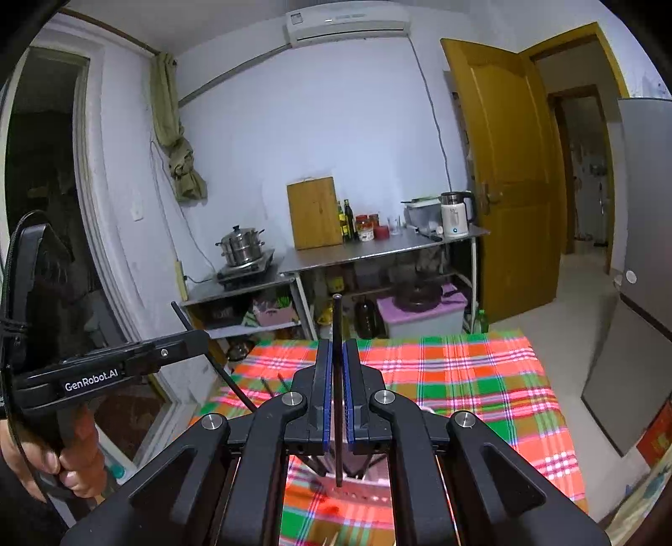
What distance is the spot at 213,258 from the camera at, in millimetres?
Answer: 1762 millimetres
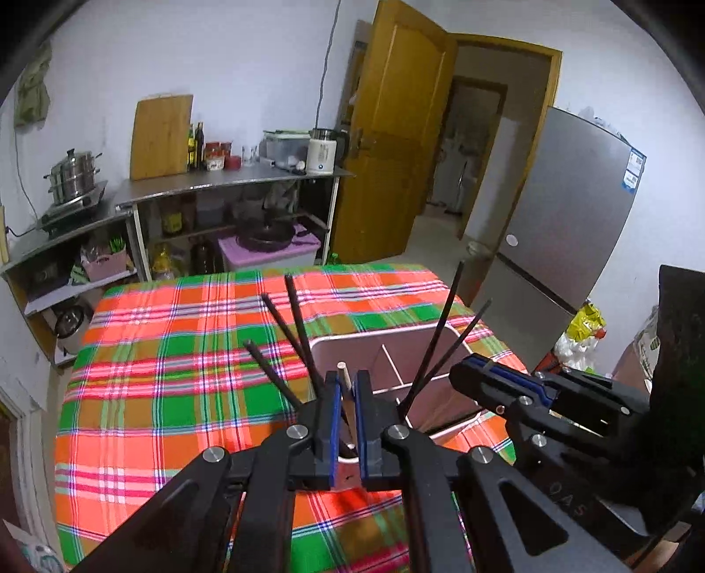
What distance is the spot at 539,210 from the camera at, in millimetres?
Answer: 890 millimetres
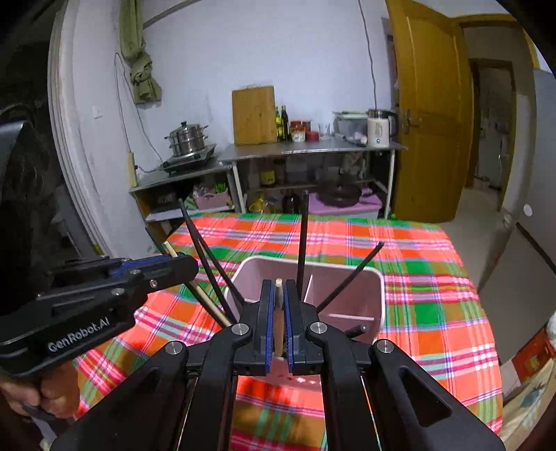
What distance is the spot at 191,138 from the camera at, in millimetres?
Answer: 1209 millimetres
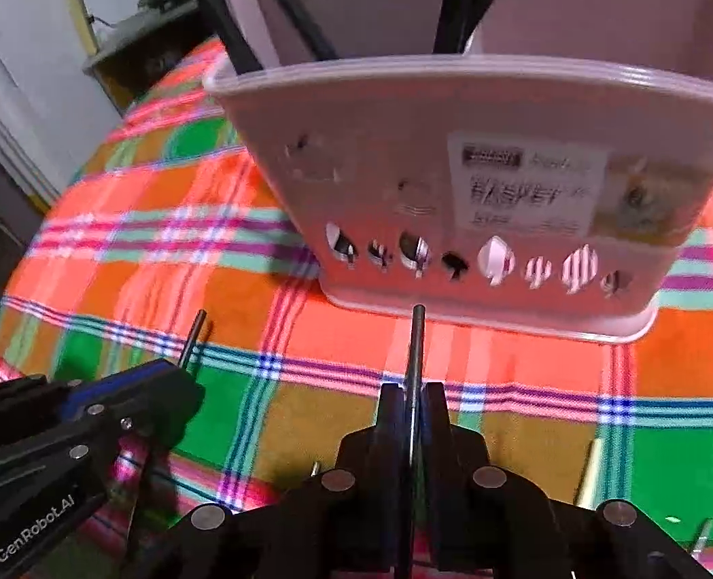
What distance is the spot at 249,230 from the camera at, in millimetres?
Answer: 223 millimetres
